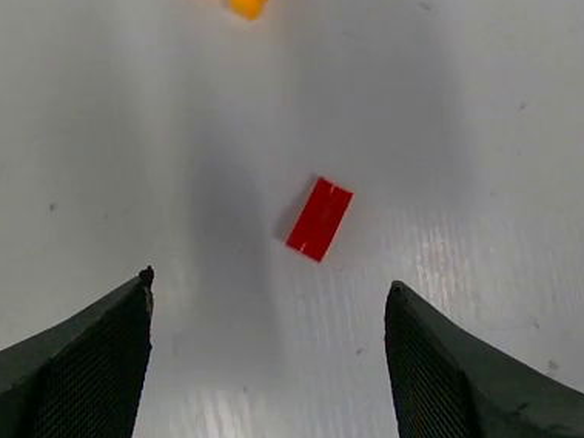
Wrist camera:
Which is closer to where the photo was taken from, the point at (504, 387) or the point at (131, 221)? Tell me briefly.
=> The point at (504, 387) is in front.
Which is closer to where the photo was taken from, the point at (438, 338) or the point at (190, 54)? Tell me briefly.
=> The point at (438, 338) is in front.
What depth does the camera see the point at (125, 136) at? No need to be exact. Tell me briefly.
=> 25cm or so.
